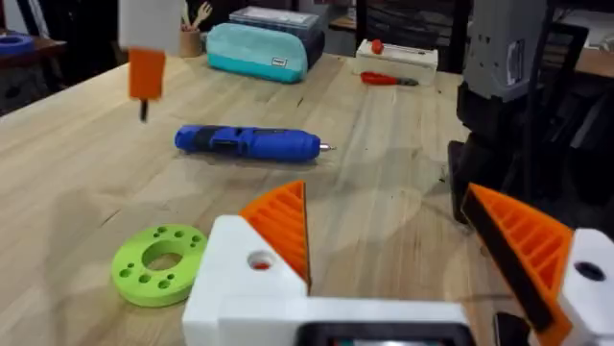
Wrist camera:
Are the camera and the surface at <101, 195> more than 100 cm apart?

No

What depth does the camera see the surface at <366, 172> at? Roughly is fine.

The scene depth at the surface at <366, 172> is 50 cm.

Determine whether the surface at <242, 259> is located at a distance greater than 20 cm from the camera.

No

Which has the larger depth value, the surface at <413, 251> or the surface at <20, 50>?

When the surface at <413, 251> and the surface at <20, 50> are compared by camera distance, the farther is the surface at <20, 50>.

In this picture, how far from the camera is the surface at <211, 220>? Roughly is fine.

The distance from the camera to the surface at <211, 220> is 40 cm.

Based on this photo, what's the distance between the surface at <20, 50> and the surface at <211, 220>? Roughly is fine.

The actual distance between the surface at <20, 50> and the surface at <211, 220> is close to 130 cm.

